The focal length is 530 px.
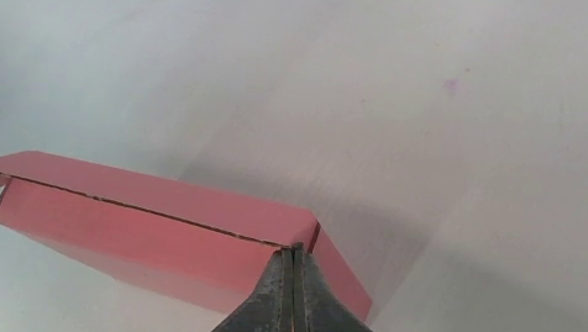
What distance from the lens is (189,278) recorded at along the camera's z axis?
0.16 meters

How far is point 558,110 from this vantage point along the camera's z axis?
0.24 meters

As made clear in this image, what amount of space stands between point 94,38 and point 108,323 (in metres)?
0.21

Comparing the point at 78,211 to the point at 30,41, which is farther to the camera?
the point at 30,41

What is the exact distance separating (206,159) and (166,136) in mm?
35

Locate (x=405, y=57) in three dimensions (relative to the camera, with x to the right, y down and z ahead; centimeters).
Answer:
(5.9, -5.7, 28.6)

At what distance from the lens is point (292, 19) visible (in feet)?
1.07

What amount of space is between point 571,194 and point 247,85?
17.7 centimetres

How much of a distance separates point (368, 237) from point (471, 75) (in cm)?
9.9

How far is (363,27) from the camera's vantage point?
30.6cm

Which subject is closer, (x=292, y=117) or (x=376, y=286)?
(x=376, y=286)

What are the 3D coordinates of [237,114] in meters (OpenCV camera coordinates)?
(-0.031, -0.028, 0.299)

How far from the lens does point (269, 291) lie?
0.355 ft

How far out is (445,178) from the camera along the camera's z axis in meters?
0.24

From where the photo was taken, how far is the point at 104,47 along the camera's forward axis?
36.6 centimetres

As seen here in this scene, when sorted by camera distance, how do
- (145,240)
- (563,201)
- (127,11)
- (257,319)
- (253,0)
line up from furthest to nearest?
1. (127,11)
2. (253,0)
3. (563,201)
4. (145,240)
5. (257,319)

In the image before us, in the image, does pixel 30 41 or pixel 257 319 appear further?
pixel 30 41

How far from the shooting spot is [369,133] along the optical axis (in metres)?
0.27

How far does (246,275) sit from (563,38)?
0.21 meters

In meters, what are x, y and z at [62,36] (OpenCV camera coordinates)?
(-0.165, -0.092, 0.387)

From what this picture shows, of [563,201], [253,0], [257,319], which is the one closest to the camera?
[257,319]

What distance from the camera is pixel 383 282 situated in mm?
225

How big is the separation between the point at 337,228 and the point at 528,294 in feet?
0.28
